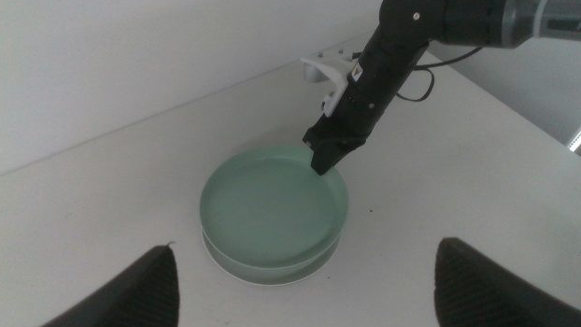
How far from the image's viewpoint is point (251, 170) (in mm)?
619

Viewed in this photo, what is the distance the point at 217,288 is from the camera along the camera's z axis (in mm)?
515

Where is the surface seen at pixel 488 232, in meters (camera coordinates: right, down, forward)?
(0.270, 0.094, 0.577)

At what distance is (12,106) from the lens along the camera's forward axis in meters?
0.56

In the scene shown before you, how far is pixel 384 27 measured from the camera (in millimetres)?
393

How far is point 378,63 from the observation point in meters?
0.41

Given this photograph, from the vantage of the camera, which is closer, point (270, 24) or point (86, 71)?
point (86, 71)

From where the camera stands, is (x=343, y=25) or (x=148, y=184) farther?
(x=343, y=25)

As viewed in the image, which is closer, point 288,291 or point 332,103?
point 332,103

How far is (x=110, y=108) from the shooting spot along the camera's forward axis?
64.5 cm

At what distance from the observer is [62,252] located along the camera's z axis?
0.54 metres

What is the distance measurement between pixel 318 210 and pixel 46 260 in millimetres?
350

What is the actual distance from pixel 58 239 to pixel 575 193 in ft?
2.38

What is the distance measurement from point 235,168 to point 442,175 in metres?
0.31

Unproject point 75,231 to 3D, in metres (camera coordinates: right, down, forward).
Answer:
(-0.280, 0.088, 0.557)

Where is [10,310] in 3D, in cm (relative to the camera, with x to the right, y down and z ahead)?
(-32.1, 16.9, 48.8)

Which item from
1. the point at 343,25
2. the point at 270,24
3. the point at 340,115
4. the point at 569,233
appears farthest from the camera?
the point at 343,25

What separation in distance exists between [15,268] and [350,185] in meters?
0.45

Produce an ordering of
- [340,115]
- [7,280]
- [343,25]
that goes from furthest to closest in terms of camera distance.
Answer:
[343,25], [7,280], [340,115]

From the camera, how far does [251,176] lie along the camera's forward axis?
0.61 m

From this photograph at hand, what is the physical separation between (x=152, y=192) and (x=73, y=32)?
0.23 meters

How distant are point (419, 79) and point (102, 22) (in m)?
0.53

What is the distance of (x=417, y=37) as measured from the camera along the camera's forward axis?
37.7 cm
